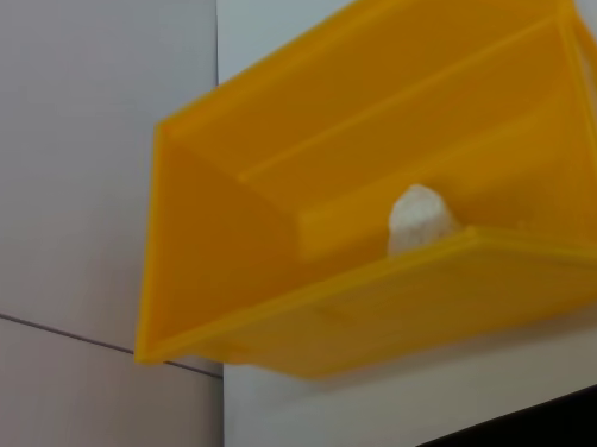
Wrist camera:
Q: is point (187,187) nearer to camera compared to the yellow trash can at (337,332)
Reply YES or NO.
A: NO
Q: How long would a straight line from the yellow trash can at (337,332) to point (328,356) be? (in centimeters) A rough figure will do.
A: 4 cm
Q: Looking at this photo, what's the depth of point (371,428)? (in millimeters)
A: 381 mm
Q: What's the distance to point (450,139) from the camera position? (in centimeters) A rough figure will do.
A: 39 cm
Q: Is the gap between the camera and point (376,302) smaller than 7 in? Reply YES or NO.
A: NO
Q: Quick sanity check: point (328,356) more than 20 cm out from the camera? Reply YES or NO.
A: YES
